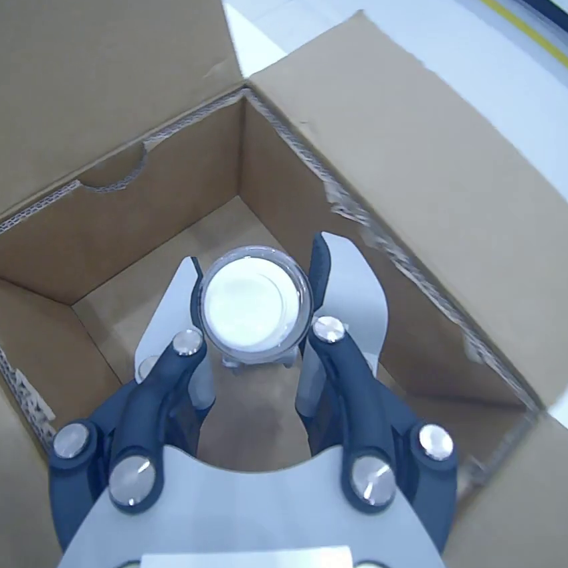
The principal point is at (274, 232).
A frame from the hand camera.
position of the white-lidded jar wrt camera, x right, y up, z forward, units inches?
(-0.2, -0.8, 3.7)
